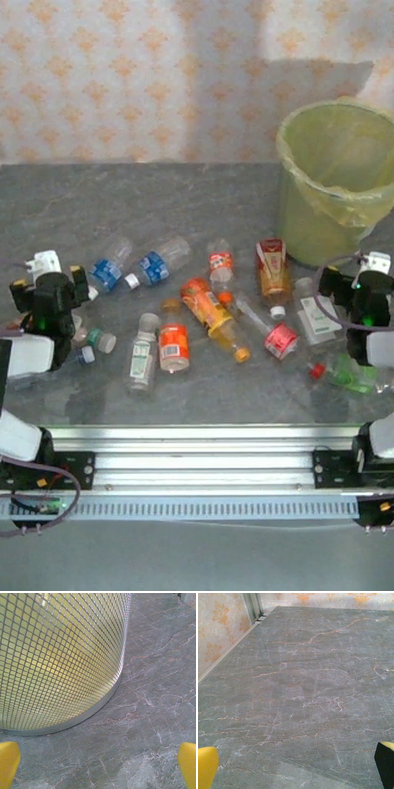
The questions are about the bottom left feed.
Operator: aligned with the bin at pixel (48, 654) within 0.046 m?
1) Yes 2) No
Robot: 2
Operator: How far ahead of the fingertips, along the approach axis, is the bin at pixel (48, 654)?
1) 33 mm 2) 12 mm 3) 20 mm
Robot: 1
